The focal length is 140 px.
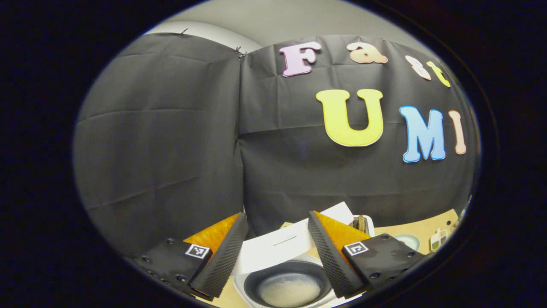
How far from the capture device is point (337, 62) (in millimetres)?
534

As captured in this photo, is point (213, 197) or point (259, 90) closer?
point (213, 197)

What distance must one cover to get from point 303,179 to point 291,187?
88mm

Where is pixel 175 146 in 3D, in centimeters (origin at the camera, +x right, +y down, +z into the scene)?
(-48.3, -4.8, 53.5)

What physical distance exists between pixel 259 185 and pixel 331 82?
0.799 metres

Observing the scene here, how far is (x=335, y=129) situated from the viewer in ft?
1.927

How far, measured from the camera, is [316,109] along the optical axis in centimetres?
63.0

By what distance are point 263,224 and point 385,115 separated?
1.060 m

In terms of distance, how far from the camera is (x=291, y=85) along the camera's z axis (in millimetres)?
691

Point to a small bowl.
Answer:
(405, 241)

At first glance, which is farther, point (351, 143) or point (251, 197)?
point (251, 197)

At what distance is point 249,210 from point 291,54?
1.266 metres

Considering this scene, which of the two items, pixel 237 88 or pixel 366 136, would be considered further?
pixel 237 88

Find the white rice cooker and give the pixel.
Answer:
[289, 288]

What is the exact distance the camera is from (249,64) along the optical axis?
0.854 meters

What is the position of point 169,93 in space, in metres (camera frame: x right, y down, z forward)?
(-0.537, -0.356, 0.467)

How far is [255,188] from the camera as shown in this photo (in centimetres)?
85.0

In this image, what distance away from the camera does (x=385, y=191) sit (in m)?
0.481

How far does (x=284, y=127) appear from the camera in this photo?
2.387 ft
